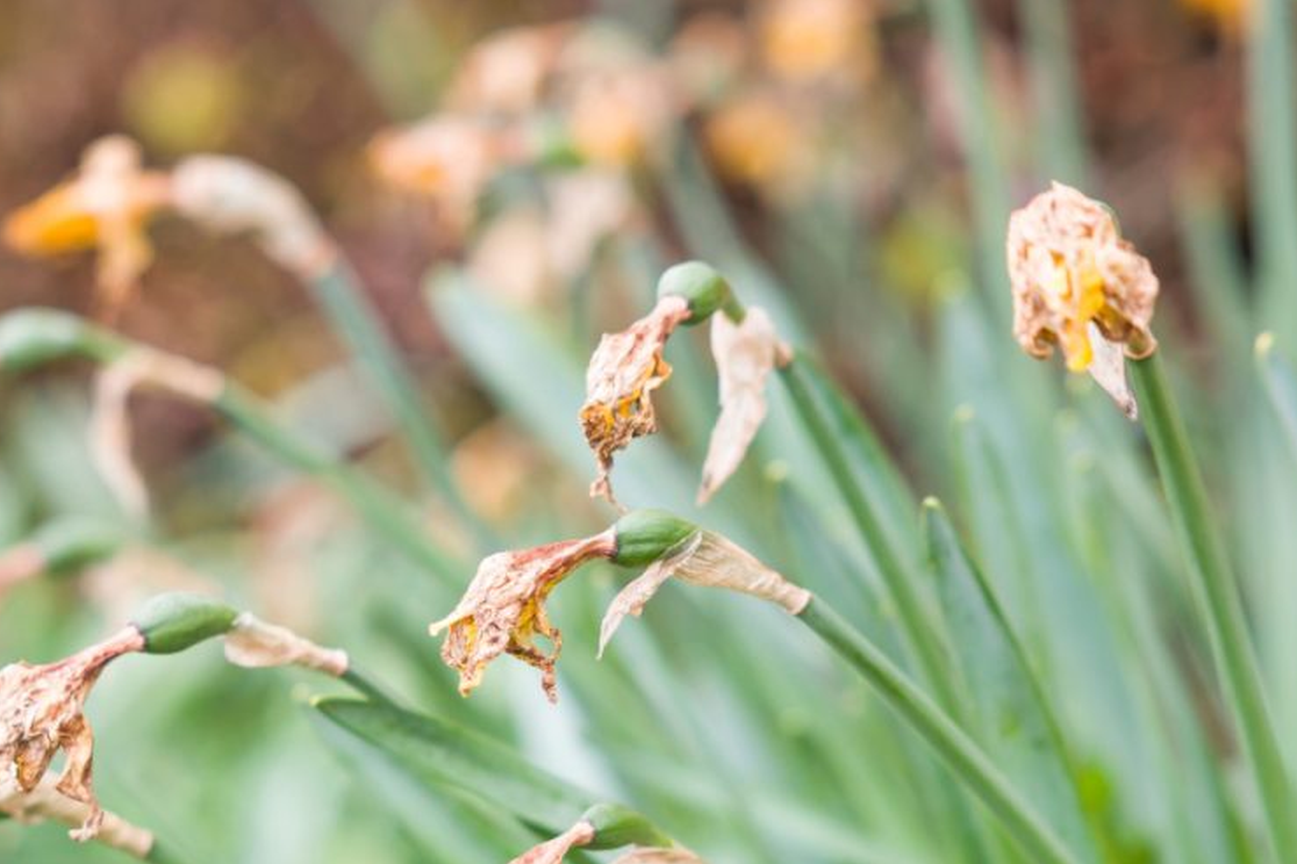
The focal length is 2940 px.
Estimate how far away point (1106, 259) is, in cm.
36.5
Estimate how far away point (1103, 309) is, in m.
0.367
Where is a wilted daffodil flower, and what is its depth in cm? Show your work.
Position in the image: (1080, 288)
Opposite edges: (1039, 194), (1134, 418)
Size in pixels = √((1134 − 1039)² + (418 − 194)²) = 243 px
Physical size ≈ 3.0 cm
Depth = focal length × physical size / size in pixels = 2940 × 3.0 / 243 = 36.3 cm
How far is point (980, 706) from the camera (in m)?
0.447
